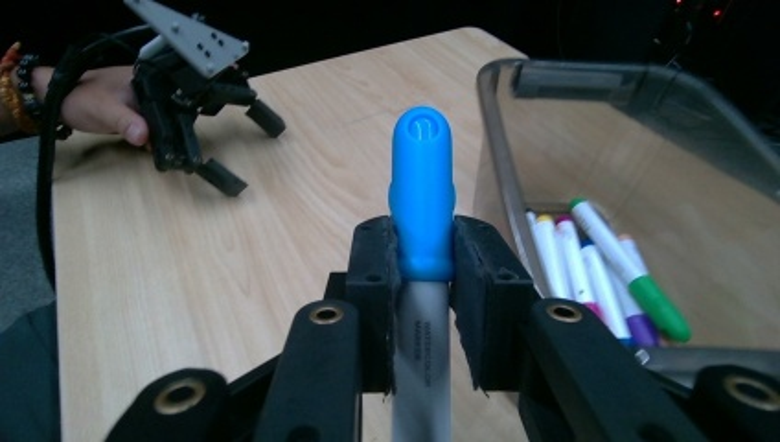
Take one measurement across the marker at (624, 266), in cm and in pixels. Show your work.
Real span ≈ 12.7 cm
Endpoints: (573, 202), (684, 339)
Apparent span = √((684 - 573)² + (339 - 202)²) = 176 px
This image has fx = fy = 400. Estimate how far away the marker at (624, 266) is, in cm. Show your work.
Depth = focal length · real span / apparent span = 400 · 12.7 / 176 = 28.9 cm
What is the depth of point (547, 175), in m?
0.364
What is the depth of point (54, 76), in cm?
33.5
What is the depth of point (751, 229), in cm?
23.6
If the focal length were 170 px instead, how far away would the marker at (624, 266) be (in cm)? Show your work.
Depth = focal length · real span / apparent span = 170 · 12.7 / 176 = 12.3 cm
